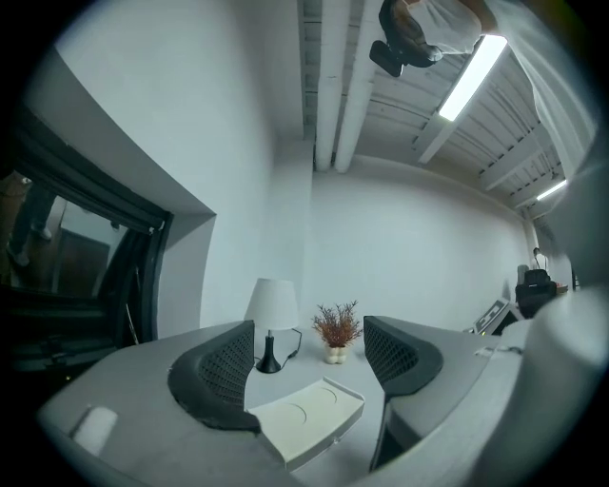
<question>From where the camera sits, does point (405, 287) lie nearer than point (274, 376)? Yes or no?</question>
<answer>no</answer>
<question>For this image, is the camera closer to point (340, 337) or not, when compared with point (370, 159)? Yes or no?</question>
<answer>yes</answer>
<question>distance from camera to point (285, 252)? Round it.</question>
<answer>Depth: 109 cm.</answer>
